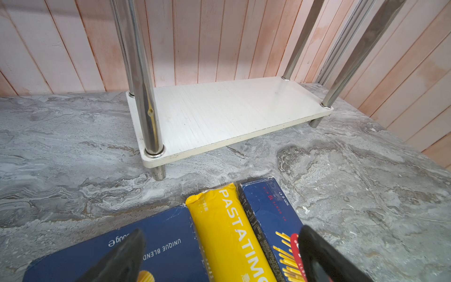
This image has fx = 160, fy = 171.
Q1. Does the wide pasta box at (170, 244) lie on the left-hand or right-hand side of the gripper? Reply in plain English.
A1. The wide pasta box at (170, 244) lies to the gripper's left.

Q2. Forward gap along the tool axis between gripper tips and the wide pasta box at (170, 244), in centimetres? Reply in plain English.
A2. Only counting the approach direction, the wide pasta box at (170, 244) is forward of the fingertip plane by 3.9cm.

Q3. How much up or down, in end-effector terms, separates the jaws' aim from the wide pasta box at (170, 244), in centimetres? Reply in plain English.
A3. The up/down offset of the wide pasta box at (170, 244) from the tool axis, in the gripper's own frame, is 6.7cm down.

